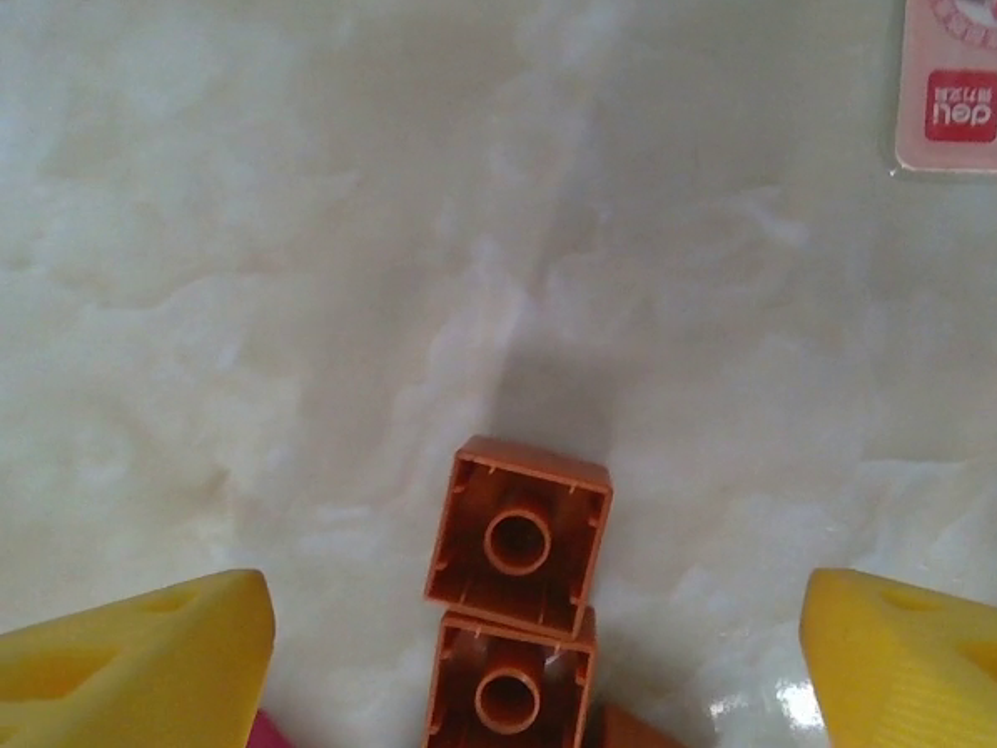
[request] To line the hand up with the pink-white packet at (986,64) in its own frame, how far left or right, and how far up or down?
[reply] 3.8 inches to the right; 2.7 inches up
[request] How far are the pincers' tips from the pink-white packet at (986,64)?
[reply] roughly 5.7 inches
